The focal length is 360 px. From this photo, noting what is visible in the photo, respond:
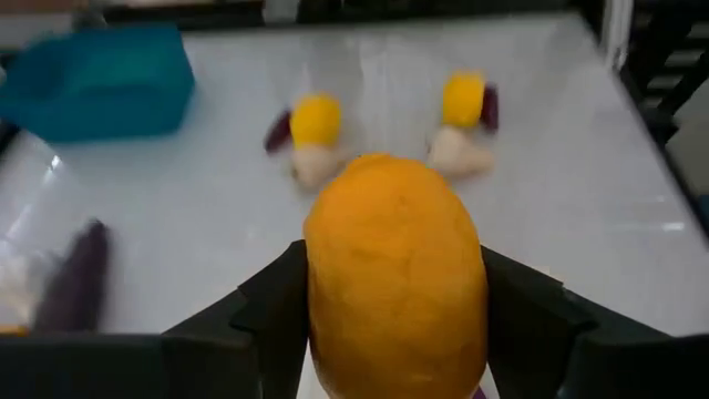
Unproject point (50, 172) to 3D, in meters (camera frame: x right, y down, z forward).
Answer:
(-0.351, -0.035, 0.406)

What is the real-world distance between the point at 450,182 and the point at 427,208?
10.96 inches

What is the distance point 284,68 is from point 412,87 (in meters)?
0.173

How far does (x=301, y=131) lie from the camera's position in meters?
0.359

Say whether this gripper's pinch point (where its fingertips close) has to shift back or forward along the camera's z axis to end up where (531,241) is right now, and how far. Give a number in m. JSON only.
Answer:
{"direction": "forward", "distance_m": 0.205}

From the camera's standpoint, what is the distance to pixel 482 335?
8.4 centimetres

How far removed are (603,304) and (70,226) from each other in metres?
0.497

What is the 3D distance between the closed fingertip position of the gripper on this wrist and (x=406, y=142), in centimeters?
29.5

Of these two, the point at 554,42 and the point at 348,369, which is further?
the point at 554,42

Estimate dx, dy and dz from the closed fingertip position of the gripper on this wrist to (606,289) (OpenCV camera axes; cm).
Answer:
(19.1, 5.1, 17.7)

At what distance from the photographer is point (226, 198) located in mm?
367

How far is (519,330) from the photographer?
76 millimetres

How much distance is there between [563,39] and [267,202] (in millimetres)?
427

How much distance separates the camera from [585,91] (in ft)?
1.336

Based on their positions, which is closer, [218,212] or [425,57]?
[218,212]

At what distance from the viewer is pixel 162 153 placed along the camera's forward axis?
0.408 m

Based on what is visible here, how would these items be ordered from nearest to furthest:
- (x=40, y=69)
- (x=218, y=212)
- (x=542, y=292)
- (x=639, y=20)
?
(x=542, y=292) < (x=218, y=212) < (x=40, y=69) < (x=639, y=20)

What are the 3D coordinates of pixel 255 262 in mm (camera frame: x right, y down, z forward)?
(-93, 53, 326)

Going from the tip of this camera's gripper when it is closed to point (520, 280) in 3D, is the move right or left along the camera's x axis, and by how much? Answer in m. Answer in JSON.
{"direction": "right", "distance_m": 0.026}

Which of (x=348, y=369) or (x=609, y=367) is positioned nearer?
(x=609, y=367)

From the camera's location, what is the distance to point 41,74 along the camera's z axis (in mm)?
431

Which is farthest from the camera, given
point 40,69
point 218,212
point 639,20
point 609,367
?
point 639,20

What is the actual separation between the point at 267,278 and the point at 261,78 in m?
0.440

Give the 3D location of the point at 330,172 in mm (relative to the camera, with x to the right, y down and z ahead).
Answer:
(-26, -30, 348)

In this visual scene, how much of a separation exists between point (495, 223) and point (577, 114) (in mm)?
174

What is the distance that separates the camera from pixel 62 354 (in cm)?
3.4

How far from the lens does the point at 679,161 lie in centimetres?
34.5
